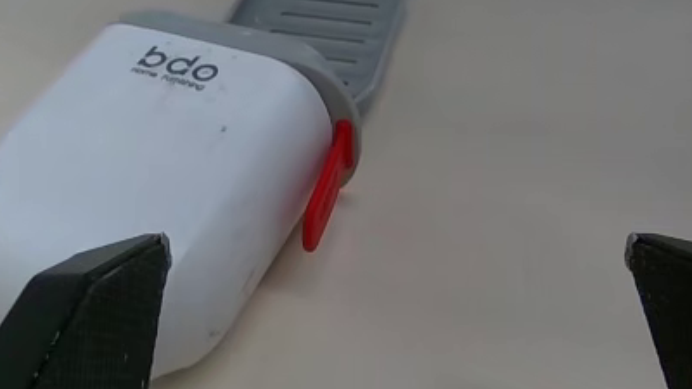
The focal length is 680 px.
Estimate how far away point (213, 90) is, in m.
0.15
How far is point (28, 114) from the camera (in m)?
0.15
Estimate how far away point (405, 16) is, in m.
0.25
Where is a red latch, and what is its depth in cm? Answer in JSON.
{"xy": [343, 151], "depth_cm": 16.2}
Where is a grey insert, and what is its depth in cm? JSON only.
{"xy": [338, 2], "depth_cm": 23.8}
